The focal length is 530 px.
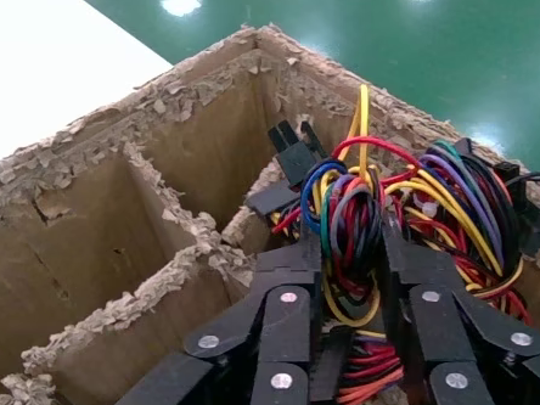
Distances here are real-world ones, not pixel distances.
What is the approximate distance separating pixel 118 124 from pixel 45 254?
7.7cm

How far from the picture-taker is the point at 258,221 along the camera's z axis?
9.61 inches

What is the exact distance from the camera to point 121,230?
0.302 meters

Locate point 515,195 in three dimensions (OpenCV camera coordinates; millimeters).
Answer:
(98, -3, 204)

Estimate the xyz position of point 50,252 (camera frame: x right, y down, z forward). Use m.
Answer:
(-0.112, 0.026, 0.280)

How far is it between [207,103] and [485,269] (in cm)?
16.9

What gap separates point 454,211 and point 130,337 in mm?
141

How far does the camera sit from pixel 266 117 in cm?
31.7

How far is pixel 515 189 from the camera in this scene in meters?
0.204

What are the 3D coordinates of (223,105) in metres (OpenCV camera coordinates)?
(-0.025, -0.053, 0.299)

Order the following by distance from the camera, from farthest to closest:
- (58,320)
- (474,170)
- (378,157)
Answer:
1. (58,320)
2. (378,157)
3. (474,170)

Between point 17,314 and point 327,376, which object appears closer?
point 327,376

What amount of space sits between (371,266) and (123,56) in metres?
0.689

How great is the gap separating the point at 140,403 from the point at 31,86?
2.401 ft

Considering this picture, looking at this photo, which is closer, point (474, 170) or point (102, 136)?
point (474, 170)

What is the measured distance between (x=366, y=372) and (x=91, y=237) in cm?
18.0

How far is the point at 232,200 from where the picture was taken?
1.135ft

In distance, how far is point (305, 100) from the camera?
0.282 metres

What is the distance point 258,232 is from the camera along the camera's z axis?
0.810ft

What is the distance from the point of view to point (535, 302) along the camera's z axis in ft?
0.728

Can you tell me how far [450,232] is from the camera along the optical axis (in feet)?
0.625

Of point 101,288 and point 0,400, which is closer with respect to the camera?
point 0,400

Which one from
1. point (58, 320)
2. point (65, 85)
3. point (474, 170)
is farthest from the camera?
point (65, 85)
